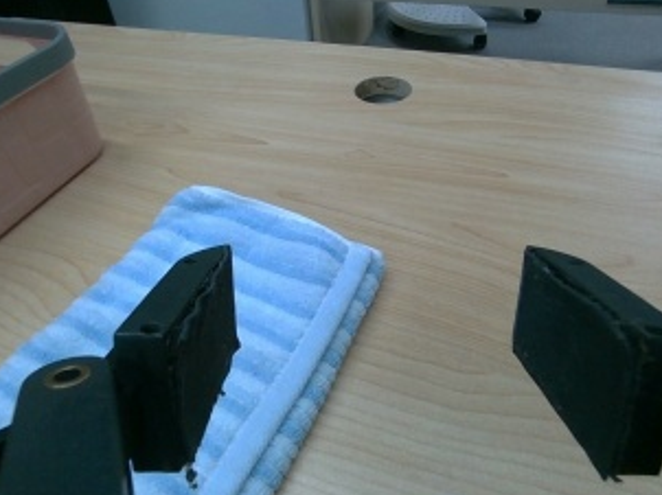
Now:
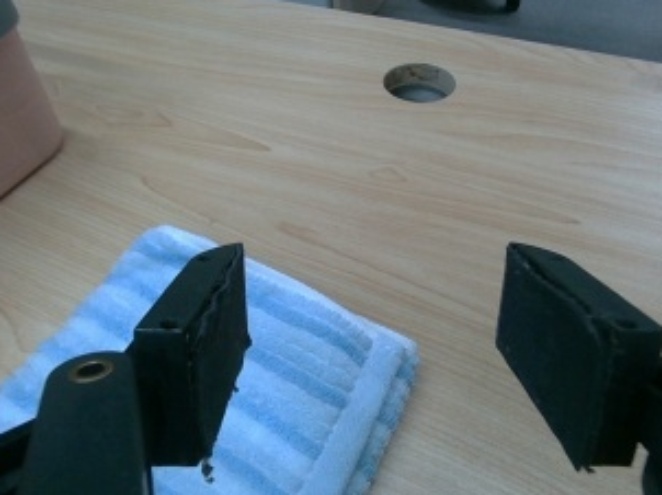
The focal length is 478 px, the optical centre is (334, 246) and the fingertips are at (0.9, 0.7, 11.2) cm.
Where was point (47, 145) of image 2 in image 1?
[93, 149]
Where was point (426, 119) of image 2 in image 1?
[388, 115]
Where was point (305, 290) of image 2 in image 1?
[299, 217]
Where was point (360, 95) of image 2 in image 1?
[336, 101]
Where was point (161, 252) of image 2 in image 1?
[192, 203]
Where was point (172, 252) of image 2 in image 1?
[200, 202]
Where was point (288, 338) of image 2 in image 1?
[288, 248]
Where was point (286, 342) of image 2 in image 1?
[286, 252]
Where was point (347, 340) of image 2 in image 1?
[330, 246]
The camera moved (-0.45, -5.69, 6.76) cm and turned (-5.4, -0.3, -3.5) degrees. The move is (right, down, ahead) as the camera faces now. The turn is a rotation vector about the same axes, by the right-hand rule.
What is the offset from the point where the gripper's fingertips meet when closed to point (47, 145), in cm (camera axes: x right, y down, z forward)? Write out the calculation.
Same point in image 1: (93, 149)
Lens distortion: small
Without the rotation = (93, 149) rotated by (5.4, 0.3, 3.5) degrees = (98, 86)
Disparity in y = 86 − 145 = -59 px
Pixels from centre = 86 − 246 = -160 px
Depth = (focal length × move down − pixels from centre × move ahead) ÷ disparity = (478 × (-5.69) − (-160) × 6.76) ÷ (-59) = (-2719.82 − (-1081.6)) ÷ (-59) = -1638.22 ÷ (-59) = 27.8 cm
Right of the camera ≈ -16.9 cm
Down from the camera ≈ -6.0 cm
Offset = (right, down, depth) − fingertips = (-16.9, -6.0, 27.8) − (0.9, 0.7, 11.2) = (-17.8, -6.7, 16.6) cm
Would closing now pinch that exact spot? no
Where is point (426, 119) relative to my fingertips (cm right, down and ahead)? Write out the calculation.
Same point in image 1: (388, 115)
Lens distortion: small
Without the rotation = (388, 115) rotated by (5.4, 0.3, 3.5) degrees = (402, 69)
Disparity in y = 69 − 119 = -50 px
Pixels from centre = 69 − 246 = -177 px
Depth = (focal length × move down − pixels from centre × move ahead) ÷ disparity = (478 × (-5.69) − (-177) × 6.76) ÷ (-50) = (-2719.82 − (-1196.52)) ÷ (-50) = -1523.3 ÷ (-50) = 30.5 cm
Right of the camera = (x − centre x) × depth ÷ focal length = (426 − 334) × 30.5 ÷ 478 = 5.9 cm
Down from the camera = (y − centre y) × depth ÷ focal length = (119 − 246) × 30.5 ÷ 478 = -8.1 cm
Offset = (right, down, depth) − fingertips = (5.9, -8.1, 30.5) − (0.9, 0.7, 11.2) = (5.0, -8.8, 19.3) cm
Would closing now pinch that exact spot? no
